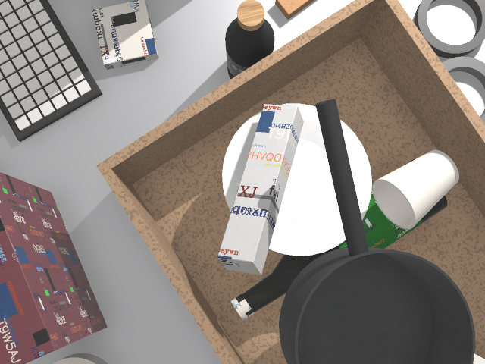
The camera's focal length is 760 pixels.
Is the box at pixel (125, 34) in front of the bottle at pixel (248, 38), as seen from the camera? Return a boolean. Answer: False
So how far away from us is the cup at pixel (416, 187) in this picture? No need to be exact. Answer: Roughly 35 inches.
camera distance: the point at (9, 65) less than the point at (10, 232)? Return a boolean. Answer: False
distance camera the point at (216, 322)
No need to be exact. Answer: Roughly 37 inches.
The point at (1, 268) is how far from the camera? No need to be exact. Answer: Roughly 29 inches.
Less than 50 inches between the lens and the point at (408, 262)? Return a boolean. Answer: True
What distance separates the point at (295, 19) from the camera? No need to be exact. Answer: Roughly 42 inches.
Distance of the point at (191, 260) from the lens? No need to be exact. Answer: Roughly 41 inches.
